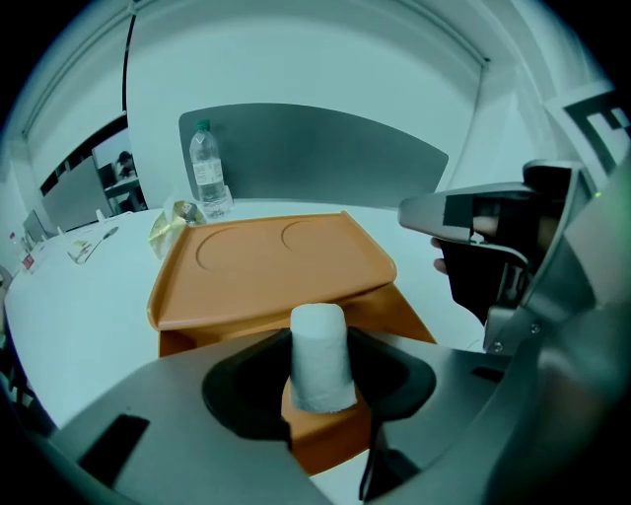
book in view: nope
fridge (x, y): not found
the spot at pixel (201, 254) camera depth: 15.1cm
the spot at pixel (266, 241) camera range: 18.1cm
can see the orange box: yep
